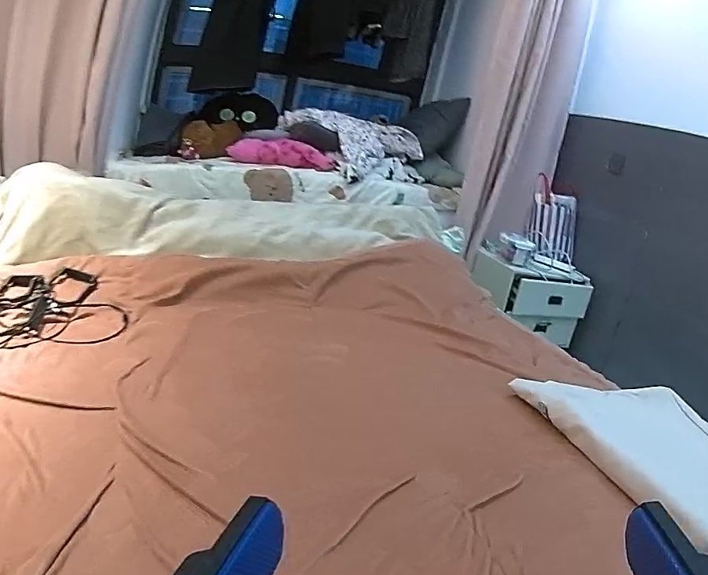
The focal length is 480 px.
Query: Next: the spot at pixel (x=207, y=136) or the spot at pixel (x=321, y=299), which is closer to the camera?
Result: The spot at pixel (x=321, y=299)
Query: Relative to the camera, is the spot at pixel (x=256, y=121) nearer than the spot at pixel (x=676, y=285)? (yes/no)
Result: No
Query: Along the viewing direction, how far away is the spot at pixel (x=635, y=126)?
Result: 1.74 metres
